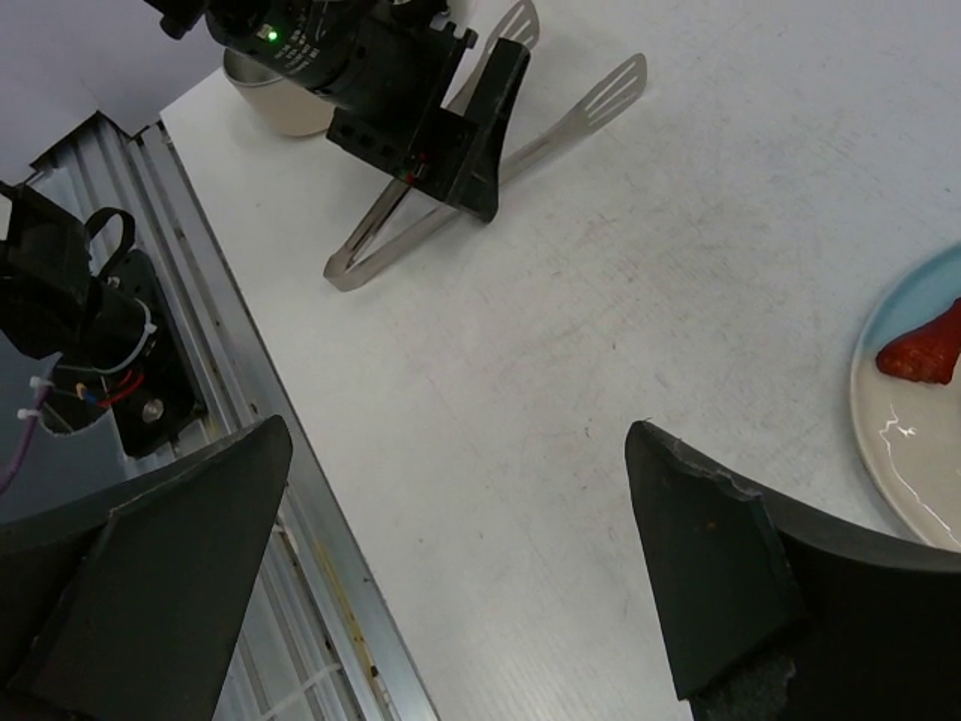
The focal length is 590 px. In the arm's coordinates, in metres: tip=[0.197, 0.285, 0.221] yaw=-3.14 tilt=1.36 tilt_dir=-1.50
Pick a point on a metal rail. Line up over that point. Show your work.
Metal rail: pixel (225, 346)
Going straight down, the gripper lands at: (577, 557)
Gap right in the image ~ -0.273 m
Gap up in the image ~ 0.175 m
Image right, in the arm's axes = (cos(yaw), sin(yaw)) = (cos(-3.14), sin(-3.14)) = (-1.000, -0.002)
Image up, in the arm's axes = (-sin(yaw), cos(yaw)) = (0.002, -1.000)
Move = gap right * image right + gap up * image up = -0.273 * (-1.000, -0.002) + 0.175 * (0.002, -1.000) = (0.273, -0.174) m
Target = tip + move = (0.197, 0.285) + (0.273, -0.174) = (0.470, 0.111) m
Length of the move = sqrt(0.273**2 + (-0.174)**2) = 0.324 m
Lined up to begin with (within 0.02 m)? 0.324 >= 0.02, so no
